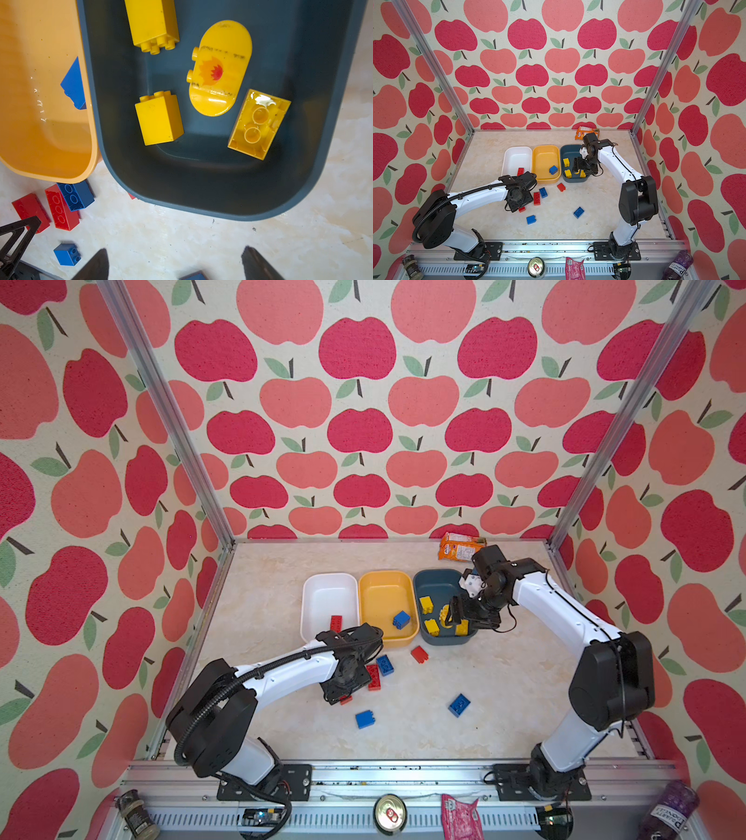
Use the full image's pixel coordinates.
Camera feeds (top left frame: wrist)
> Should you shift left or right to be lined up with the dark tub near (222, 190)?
right
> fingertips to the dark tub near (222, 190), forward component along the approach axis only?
7 centimeters
